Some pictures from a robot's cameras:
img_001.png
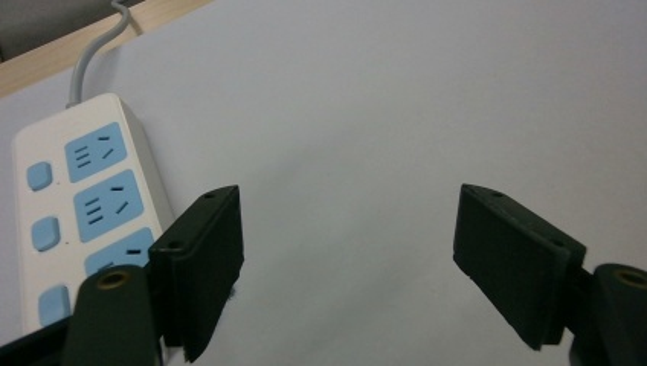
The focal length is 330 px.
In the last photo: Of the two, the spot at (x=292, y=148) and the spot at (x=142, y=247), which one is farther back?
spot at (x=292, y=148)
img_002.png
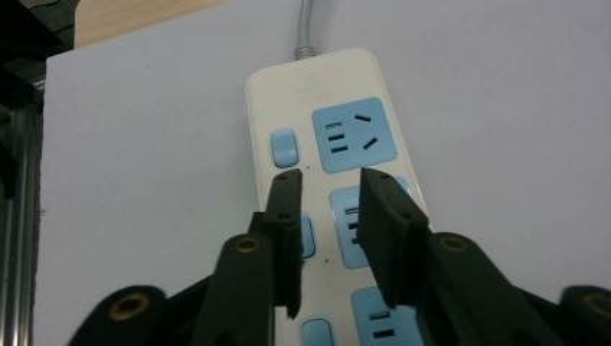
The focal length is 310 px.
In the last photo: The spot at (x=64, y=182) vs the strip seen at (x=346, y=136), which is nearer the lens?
strip seen at (x=346, y=136)
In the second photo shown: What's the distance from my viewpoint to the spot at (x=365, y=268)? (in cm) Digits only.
12.5
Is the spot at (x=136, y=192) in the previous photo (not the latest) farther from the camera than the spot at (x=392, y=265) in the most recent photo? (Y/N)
Y
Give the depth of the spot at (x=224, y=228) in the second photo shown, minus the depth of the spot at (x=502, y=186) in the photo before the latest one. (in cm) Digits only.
-2.7
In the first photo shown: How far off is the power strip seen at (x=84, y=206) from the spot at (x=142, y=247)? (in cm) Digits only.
4.7
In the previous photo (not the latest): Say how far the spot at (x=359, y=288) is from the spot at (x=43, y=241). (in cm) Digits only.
16.4
